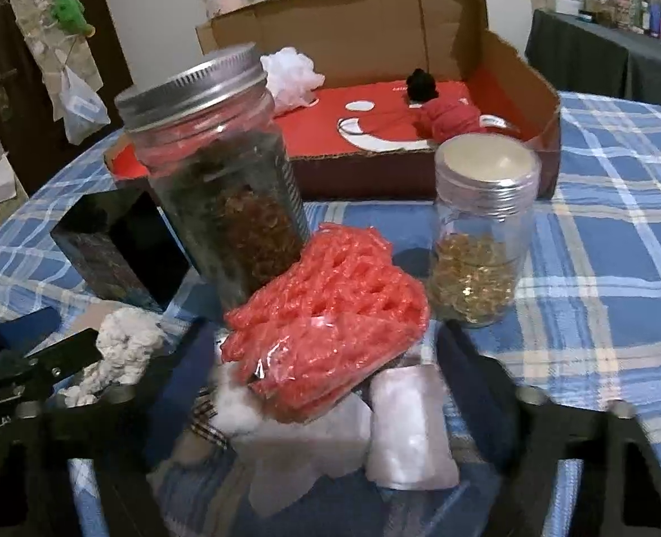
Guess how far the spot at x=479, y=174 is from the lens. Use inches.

4.2 in

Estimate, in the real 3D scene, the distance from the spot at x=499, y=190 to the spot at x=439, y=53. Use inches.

13.8 in

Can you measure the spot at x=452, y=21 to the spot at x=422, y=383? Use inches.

15.8 in

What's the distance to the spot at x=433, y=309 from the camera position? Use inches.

6.4 in

